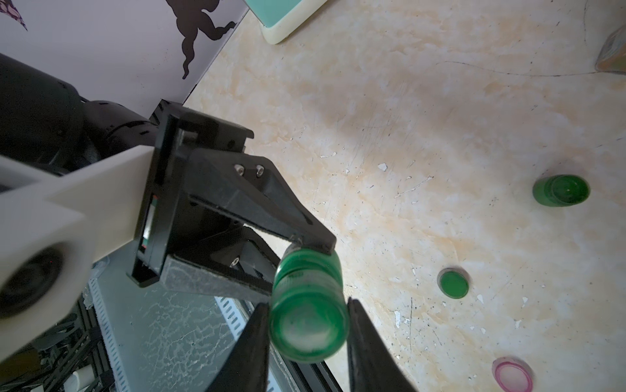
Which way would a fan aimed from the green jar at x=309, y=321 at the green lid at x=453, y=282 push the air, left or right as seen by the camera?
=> right
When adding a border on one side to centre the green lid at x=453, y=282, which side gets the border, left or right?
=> right
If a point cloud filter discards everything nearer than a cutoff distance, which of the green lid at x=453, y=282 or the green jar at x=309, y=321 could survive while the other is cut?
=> the green lid
